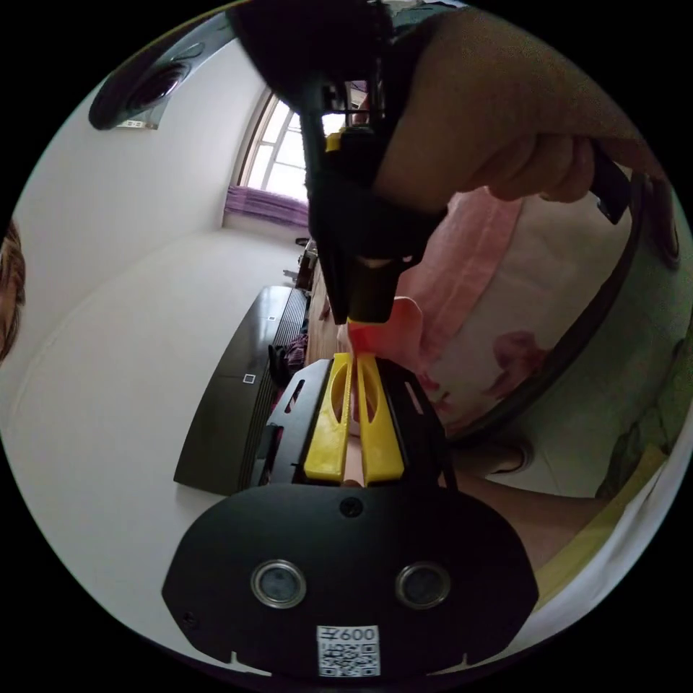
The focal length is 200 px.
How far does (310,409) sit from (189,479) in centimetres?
166.7

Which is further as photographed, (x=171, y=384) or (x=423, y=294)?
(x=171, y=384)

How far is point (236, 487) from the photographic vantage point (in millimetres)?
1052

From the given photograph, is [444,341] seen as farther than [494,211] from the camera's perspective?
Yes

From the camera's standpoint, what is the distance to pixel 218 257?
3.155 m

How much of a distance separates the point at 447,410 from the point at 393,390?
0.206 metres

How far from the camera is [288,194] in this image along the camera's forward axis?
4.140m

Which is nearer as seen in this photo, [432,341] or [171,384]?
[432,341]

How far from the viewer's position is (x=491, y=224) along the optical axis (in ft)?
0.461

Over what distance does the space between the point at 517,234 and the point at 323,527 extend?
0.237 metres

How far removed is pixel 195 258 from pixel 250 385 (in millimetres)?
3079

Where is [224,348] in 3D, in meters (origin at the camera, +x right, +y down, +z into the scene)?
(-1.302, -0.064, 1.867)

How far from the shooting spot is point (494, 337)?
7.02 inches

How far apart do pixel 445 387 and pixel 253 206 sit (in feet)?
19.865

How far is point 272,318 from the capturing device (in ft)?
7.685

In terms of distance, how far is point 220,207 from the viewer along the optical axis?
12.489ft

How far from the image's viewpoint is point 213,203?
11.292ft

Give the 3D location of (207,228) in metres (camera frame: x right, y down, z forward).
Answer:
(-3.565, -3.131, 3.763)

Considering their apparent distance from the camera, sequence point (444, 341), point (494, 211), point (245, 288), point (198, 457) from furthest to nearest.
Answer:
point (245, 288)
point (198, 457)
point (444, 341)
point (494, 211)

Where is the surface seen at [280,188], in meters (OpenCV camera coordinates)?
(-1.801, -4.239, 4.036)

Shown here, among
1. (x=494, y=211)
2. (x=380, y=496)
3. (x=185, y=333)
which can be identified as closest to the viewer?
(x=380, y=496)

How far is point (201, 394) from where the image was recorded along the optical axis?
1.442 metres

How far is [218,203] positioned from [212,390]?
16.710 ft
